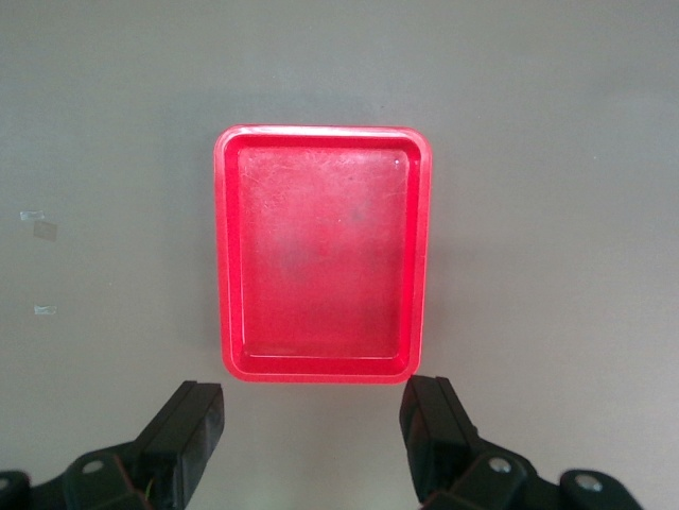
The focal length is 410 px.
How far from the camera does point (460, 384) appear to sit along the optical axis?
1.913 feet

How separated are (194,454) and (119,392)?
1.703ft

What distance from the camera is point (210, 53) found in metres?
0.501

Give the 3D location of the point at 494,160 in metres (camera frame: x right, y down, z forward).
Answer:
(0.196, -0.123, 0.524)

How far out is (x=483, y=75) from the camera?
1.656 feet

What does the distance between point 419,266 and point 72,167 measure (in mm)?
466

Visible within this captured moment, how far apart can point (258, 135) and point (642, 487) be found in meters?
0.752

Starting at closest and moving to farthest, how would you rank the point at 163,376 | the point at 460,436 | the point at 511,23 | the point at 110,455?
the point at 110,455
the point at 460,436
the point at 511,23
the point at 163,376

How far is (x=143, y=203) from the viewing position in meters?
0.536

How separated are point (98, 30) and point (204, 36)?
0.130 meters

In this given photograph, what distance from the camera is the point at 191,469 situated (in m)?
0.154

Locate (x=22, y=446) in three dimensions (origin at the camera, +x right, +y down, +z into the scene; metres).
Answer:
(-0.474, 0.282, 0.605)

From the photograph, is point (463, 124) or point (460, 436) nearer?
point (460, 436)

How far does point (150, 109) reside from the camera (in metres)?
0.514

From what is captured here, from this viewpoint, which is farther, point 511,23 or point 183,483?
point 511,23

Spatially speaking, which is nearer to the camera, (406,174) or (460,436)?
(460,436)

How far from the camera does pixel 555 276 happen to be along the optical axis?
0.553 meters

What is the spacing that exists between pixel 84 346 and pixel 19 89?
0.344m

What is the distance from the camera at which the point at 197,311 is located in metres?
0.564

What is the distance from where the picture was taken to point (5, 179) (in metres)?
0.530

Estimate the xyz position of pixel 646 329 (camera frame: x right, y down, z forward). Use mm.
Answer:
(425, 102, 567)

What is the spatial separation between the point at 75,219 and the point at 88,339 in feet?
0.554

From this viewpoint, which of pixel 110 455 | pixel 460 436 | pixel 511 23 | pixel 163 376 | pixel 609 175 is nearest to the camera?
pixel 110 455
